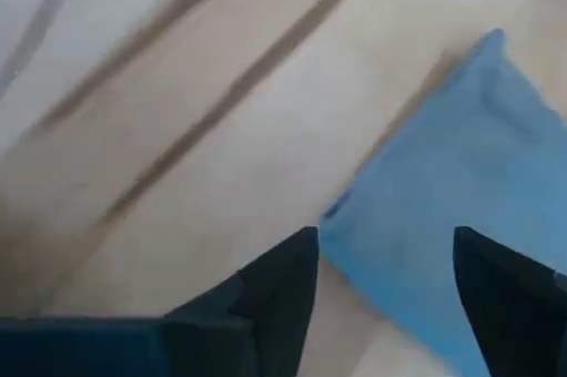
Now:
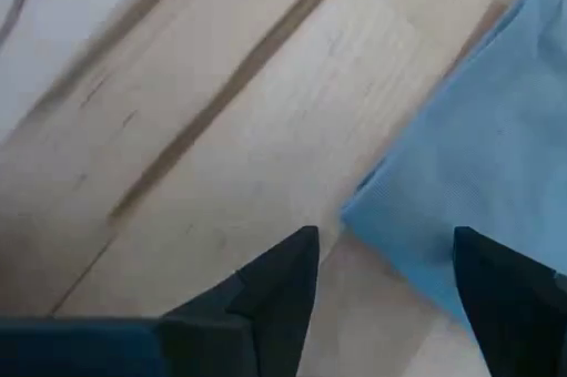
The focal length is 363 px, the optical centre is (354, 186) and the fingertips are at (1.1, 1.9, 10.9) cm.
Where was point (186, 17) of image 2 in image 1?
[188, 45]
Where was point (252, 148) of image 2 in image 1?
[234, 169]
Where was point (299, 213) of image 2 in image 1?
[274, 230]
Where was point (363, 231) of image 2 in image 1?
[333, 252]
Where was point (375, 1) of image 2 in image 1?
[341, 53]
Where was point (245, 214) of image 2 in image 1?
[228, 228]
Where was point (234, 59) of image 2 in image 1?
[222, 88]
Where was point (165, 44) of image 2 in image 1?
[165, 69]
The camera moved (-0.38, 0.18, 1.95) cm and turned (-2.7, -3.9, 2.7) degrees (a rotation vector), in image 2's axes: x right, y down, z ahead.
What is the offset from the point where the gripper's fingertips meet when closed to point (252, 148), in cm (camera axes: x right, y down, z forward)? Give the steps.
In image 1: (234, 169)
Lens distortion: small, but the parallax is too slight for a reliable depth
Depth ≈ 9.8 cm
Right of the camera = (x − centre x) × depth ÷ focal length = (252 − 354) × 9.8 ÷ 363 = -2.8 cm
Down from the camera = (y − centre y) × depth ÷ focal length = (148 − 186) × 9.8 ÷ 363 = -1.0 cm
From the fingertips = (right, down, depth) − fingertips = (-2.8, -1.0, 9.8) − (1.1, 1.9, 10.9) = (-3.9, -2.9, -1.1) cm
Between the fingers? no
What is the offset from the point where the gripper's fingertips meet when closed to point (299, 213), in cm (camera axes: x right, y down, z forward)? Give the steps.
In image 1: (274, 230)
Lens distortion: small
Corrected for the turn = (274, 230) rotated by (2.7, 3.9, -2.7) degrees = (302, 215)
Parallax in x = 302 − 299 = 3 px, too small to triangulate
Depth ≈ 10.2 cm
Right of the camera = (x − centre x) × depth ÷ focal length = (299 − 354) × 10.2 ÷ 363 = -1.5 cm
Down from the camera = (y − centre y) × depth ÷ focal length = (213 − 186) × 10.2 ÷ 363 = 0.8 cm
From the fingertips = (right, down, depth) − fingertips = (-1.5, 0.8, 10.2) − (1.1, 1.9, 10.9) = (-2.6, -1.1, -0.7) cm
Between the fingers? maybe
